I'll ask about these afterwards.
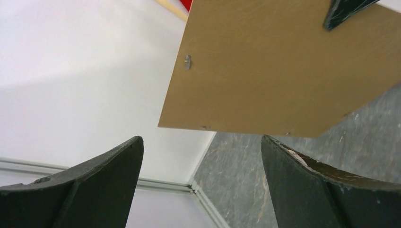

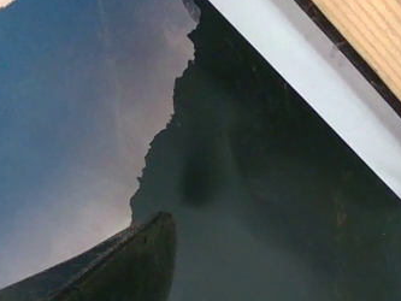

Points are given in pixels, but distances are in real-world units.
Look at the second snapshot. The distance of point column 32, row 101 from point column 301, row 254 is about 9.2 centimetres.
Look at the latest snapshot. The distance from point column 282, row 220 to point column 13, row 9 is 9.4 centimetres.
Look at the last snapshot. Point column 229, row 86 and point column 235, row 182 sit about 3.0 centimetres from each other.
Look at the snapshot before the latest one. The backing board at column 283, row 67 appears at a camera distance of 29.2 centimetres.
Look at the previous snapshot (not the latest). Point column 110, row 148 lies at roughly 67.5 centimetres from the camera.
